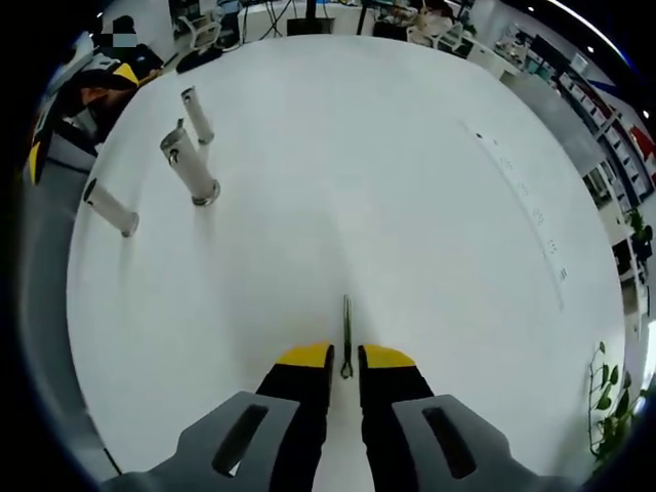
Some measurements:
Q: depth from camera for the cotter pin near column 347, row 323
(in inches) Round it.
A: 5
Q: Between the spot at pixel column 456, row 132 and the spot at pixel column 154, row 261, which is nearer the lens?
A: spot at pixel column 154, row 261
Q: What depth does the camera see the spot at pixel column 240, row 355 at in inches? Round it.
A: 4
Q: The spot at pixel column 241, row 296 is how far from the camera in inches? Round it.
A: 5
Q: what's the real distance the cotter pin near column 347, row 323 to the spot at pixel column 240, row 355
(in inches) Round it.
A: 3
